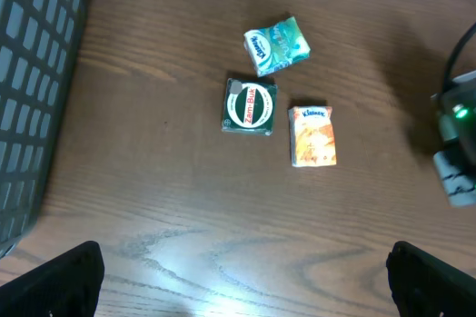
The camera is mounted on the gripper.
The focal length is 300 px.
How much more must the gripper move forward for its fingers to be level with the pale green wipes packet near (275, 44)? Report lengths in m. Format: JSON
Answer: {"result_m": 0.309}
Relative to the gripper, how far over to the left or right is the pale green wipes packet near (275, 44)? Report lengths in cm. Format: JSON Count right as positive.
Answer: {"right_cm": 4.0}
